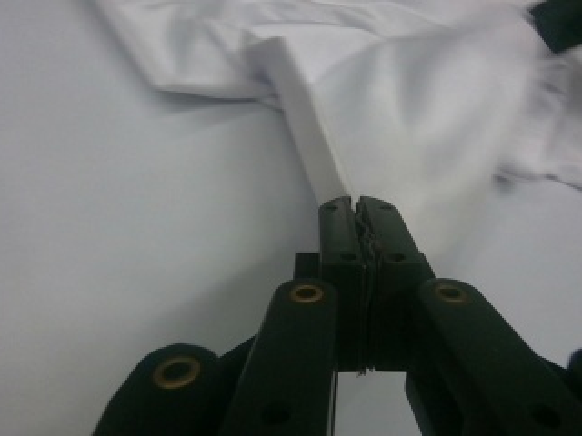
the point at column 444, row 175 depth ... 169 millimetres
the point at column 302, row 95 depth ... 168 millimetres
the point at column 77, row 164 camera distance ... 181 millimetres
measured depth of the point at column 128, row 347 ... 144 millimetres
the point at column 528, row 298 depth from viewpoint ... 169 millimetres
Euclidean the point at column 528, row 298–the point at column 302, row 95 ... 134 millimetres
farther one between the point at column 153, row 24 and the point at column 535, row 326 ... The point at column 153, row 24
est. distance the point at column 77, row 164 to the point at column 128, row 347 ... 88 millimetres
